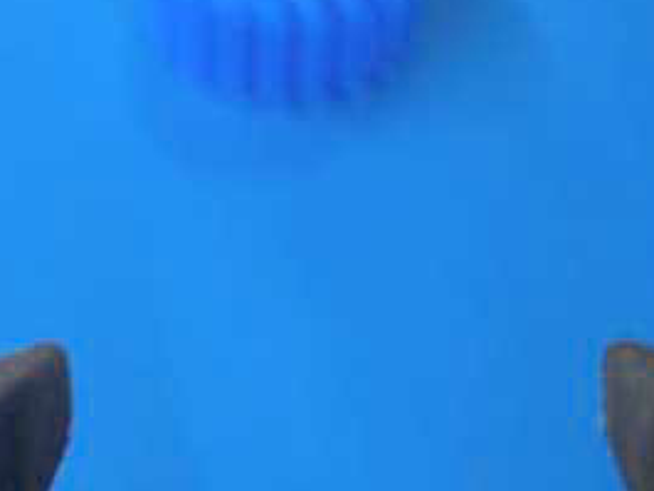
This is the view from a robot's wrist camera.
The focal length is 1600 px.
Is the spot at pixel (408, 467) at a shallower depth than the spot at pixel (23, 87)?
A) Yes
B) No
Answer:
A)
Answer this for the image: the spot at pixel (16, 20) closer to the camera than the spot at pixel (208, 371)?
A) No
B) Yes
Answer:
A)
Tell me how far into the scene the spot at pixel (524, 127) sits, measured from the camera.
A) 70.6 centimetres
B) 36.4 centimetres
Answer:
B)
please estimate depth for the spot at pixel (462, 129)
A) 68.6 centimetres
B) 36.4 centimetres
C) 19.3 centimetres
Answer:
B)
